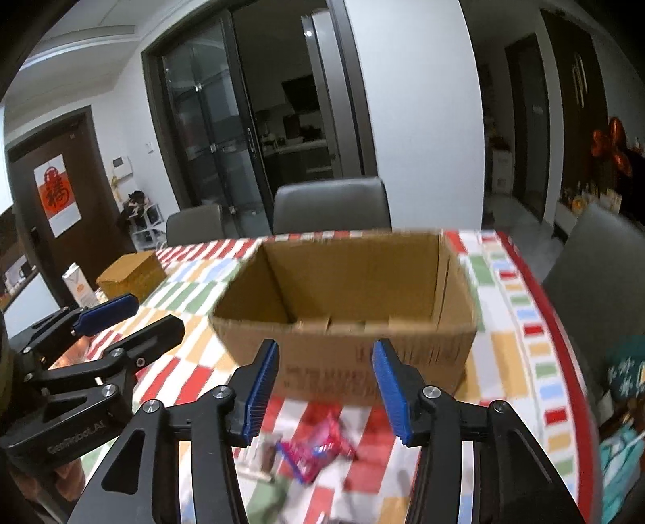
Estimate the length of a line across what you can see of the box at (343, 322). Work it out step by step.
Real size ~ 19.1 cm
Edges: (337, 238), (349, 404)
Size in the image = sqrt((349 - 337)**2 + (404 - 238)**2) = 166 px
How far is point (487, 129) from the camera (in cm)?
246.4
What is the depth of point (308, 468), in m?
0.20
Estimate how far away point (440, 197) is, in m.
1.20
